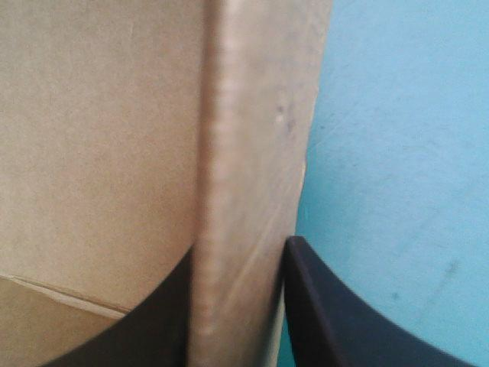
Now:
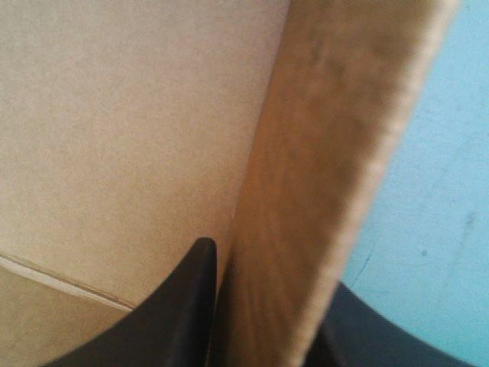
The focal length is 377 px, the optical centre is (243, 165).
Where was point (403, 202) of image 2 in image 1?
[384, 238]
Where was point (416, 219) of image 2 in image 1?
[395, 258]
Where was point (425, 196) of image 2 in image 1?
[410, 236]
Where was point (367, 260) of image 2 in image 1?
hidden
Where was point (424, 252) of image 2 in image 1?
[395, 294]
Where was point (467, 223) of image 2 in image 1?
[448, 271]
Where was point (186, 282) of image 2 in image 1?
on the gripper
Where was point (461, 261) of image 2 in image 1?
[433, 310]
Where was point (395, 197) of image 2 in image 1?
[377, 231]
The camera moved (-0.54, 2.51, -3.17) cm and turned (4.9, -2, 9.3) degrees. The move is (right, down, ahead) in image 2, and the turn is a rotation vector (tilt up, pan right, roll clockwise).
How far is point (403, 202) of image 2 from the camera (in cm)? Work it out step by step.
In image 1: (384, 238)
Lens distortion: small
With the camera's turn undone = (384, 238) rotated by (-4.9, 2, -9.3) degrees = (415, 247)
Disparity in y = 247 − 202 = 45 px
Pixels from centre = 247 − 165 = 82 px
Depth = (focal length × move down − pixels from centre × move ahead) ÷ disparity = (377 × 2.51 − 82 × (-3.17)) ÷ 45 = (946.27 − (-259.94)) ÷ 45 = 1206.21 ÷ 45 = 26.8 cm
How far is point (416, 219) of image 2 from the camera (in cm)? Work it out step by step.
In image 1: (395, 258)
Lens distortion: small
With the camera's turn undone = (395, 258) rotated by (-4.9, 2, -9.3) degrees = (430, 266)
Disparity in y = 266 − 219 = 47 px
Pixels from centre = 266 − 165 = 101 px
Depth = (focal length × move down − pixels from centre × move ahead) ÷ disparity = (377 × 2.51 − 101 × (-3.17)) ÷ 47 = (946.27 − (-320.17)) ÷ 47 = 1266.44 ÷ 47 = 26.9 cm
